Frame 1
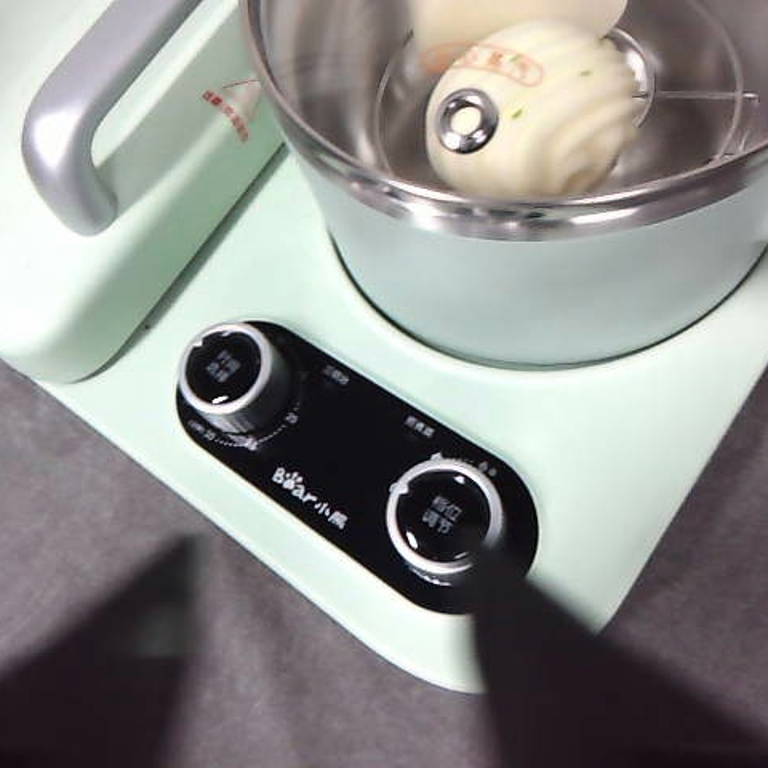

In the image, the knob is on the left.
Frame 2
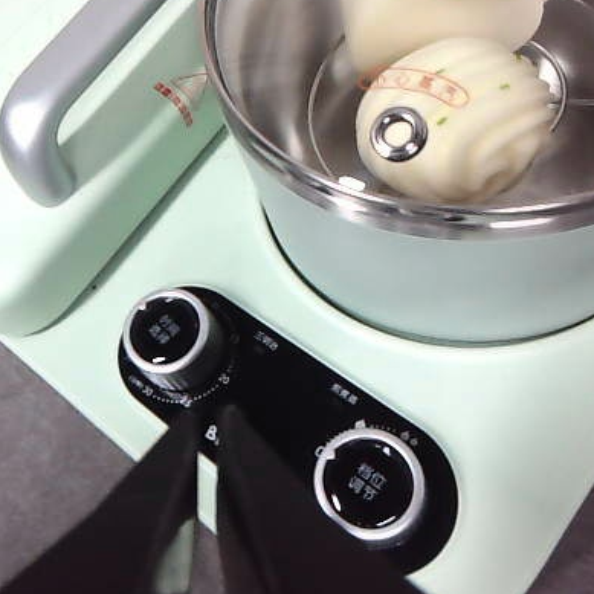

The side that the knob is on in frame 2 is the left.
